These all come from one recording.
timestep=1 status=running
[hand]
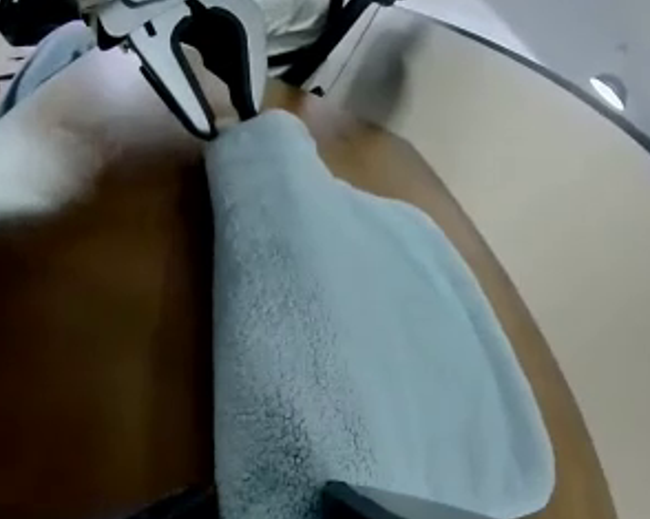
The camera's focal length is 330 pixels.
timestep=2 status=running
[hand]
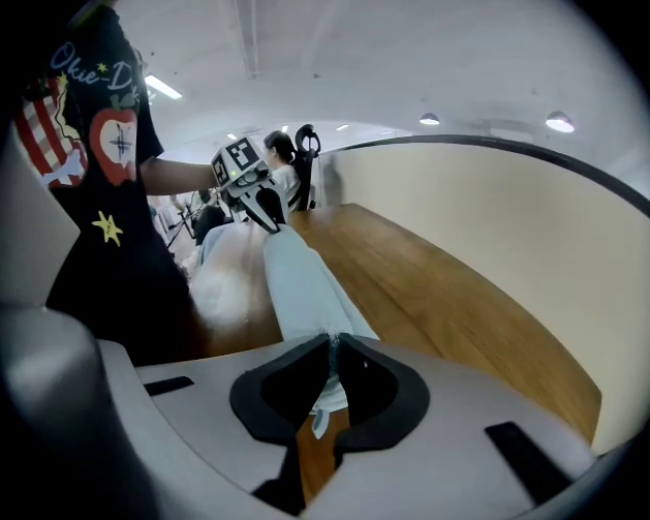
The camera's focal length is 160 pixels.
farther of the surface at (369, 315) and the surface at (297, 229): the surface at (297, 229)
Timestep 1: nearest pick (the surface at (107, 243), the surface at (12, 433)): the surface at (12, 433)
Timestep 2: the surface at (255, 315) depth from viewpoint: 22.4 cm
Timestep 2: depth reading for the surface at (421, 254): 32.5 cm
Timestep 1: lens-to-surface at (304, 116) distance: 49.1 cm
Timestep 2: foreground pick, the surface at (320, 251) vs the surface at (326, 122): the surface at (320, 251)
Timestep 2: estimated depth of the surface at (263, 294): 26.1 cm
